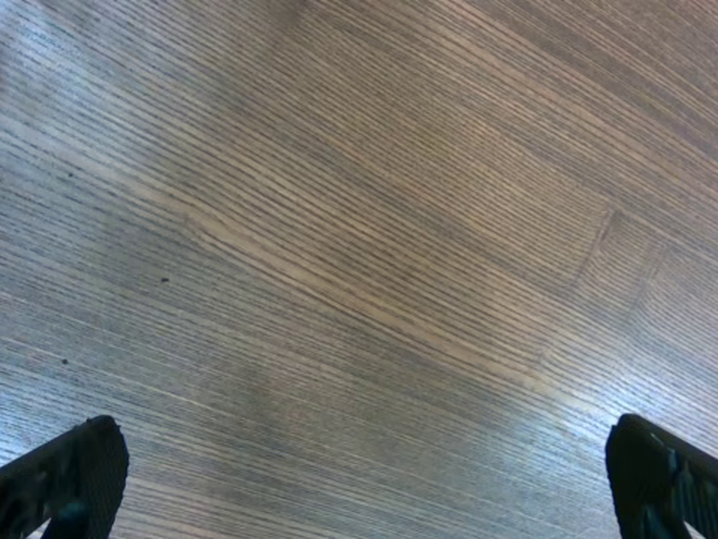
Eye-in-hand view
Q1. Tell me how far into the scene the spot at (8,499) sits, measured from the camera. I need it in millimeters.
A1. approximately 67 millimeters

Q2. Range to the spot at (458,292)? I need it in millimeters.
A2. approximately 211 millimeters

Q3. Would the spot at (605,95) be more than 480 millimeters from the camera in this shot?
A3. no

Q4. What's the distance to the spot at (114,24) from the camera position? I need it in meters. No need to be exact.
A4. approximately 0.17 meters

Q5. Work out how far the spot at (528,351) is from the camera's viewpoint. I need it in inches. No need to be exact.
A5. approximately 9 inches

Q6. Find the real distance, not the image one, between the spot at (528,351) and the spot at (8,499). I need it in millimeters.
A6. approximately 200 millimeters

